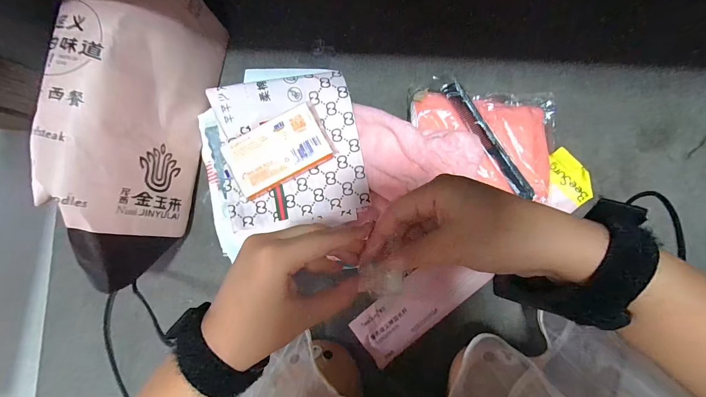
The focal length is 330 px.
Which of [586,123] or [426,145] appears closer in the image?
[426,145]

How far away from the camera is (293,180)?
1.294 feet

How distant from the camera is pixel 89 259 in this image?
1.218 feet

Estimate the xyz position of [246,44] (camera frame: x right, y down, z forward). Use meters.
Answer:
(-0.160, -0.231, 0.491)

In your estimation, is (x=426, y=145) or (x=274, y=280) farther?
(x=426, y=145)

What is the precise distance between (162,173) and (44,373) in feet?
1.279

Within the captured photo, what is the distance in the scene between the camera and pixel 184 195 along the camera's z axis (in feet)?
1.520

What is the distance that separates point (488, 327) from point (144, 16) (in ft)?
1.917

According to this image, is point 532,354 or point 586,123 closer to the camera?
point 532,354

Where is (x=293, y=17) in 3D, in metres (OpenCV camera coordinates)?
(-0.086, -0.262, 0.473)

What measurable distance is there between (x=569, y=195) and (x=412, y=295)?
246 mm

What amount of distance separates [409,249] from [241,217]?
0.232 metres

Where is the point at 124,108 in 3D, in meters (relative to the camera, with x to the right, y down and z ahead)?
(-0.262, -0.103, 0.374)

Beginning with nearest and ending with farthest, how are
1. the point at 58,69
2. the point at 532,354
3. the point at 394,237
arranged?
the point at 394,237, the point at 58,69, the point at 532,354

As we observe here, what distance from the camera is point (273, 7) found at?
18.45 inches

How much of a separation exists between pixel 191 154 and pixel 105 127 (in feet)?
0.392

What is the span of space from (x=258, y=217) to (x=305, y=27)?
290 mm

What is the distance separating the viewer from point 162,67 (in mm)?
406

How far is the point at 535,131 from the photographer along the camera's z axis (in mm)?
418

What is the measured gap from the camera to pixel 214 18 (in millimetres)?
461

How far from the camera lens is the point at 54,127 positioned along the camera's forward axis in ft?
1.102

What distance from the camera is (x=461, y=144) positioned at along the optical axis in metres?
0.367

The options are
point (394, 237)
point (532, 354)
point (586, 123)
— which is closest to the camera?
point (394, 237)
